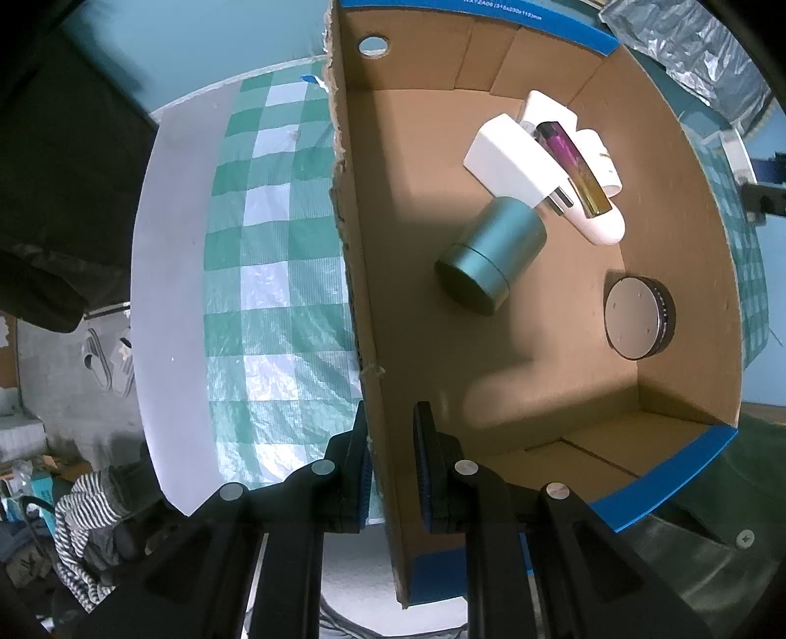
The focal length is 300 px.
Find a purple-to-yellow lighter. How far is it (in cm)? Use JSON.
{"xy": [575, 166], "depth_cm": 15.8}
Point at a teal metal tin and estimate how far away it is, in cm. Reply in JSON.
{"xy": [491, 258], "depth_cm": 14.5}
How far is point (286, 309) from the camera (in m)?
0.18
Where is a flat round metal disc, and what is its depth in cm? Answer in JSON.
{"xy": [636, 317], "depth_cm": 15.6}
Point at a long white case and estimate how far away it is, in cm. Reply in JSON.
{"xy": [596, 216], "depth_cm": 16.5}
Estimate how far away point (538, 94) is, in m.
0.17
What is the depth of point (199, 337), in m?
0.18
